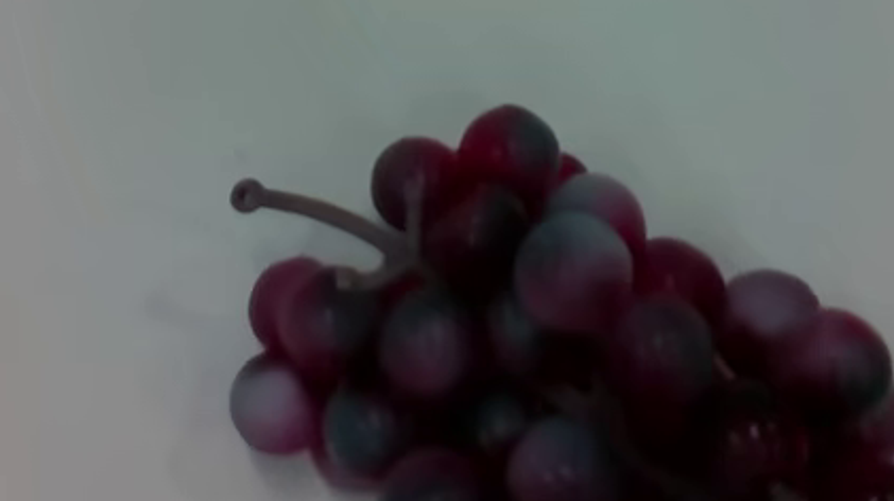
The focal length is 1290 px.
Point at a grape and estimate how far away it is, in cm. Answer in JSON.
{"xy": [572, 368], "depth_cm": 20.3}
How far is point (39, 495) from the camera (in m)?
0.241
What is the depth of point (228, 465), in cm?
24.1
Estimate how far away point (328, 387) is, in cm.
21.7
